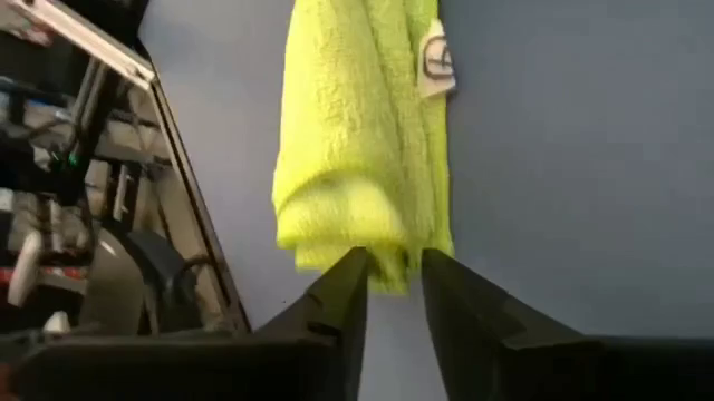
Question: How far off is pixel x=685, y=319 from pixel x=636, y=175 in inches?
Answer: Approximately 1.7 inches

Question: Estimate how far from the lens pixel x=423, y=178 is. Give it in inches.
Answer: Approximately 5.6 inches

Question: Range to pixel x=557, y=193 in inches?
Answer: Approximately 5.0 inches

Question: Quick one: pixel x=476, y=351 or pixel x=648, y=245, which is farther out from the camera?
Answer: Pixel x=648, y=245

